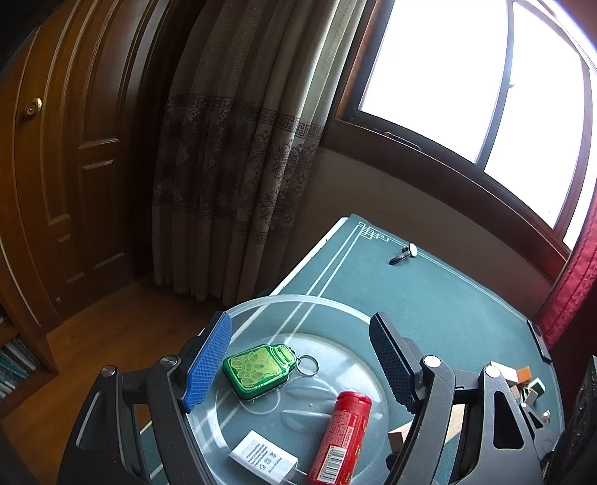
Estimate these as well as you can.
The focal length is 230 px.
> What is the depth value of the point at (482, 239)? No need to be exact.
It's about 589 mm away.
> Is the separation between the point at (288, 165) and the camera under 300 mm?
nope
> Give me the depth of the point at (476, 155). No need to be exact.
About 587 mm.
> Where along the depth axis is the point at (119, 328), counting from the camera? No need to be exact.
Close to 794 mm.
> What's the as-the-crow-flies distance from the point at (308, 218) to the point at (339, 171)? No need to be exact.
About 218 mm apart.
